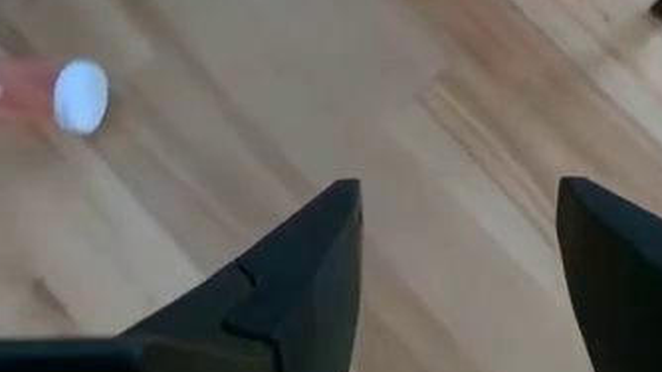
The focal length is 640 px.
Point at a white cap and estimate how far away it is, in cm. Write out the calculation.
Pixel: (82, 90)
Endpoints: (81, 60), (81, 133)
Apparent size = 133 - 60 = 73 px
Physical size: about 2.8 cm
Depth = focal length * physical size / apparent size = 640 * 2.8 / 73 = 24.5 cm
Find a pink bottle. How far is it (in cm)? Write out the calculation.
Pixel: (10, 90)
Endpoints: (13, 120), (16, 60)
Apparent size = sqrt((16 - 13)^2 + (120 - 60)^2) = 60 px
Physical size: about 2.4 cm
Depth = focal length * physical size / apparent size = 640 * 2.4 / 60 = 25.6 cm
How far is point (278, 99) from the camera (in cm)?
26.0
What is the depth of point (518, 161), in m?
0.258
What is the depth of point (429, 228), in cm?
25.0
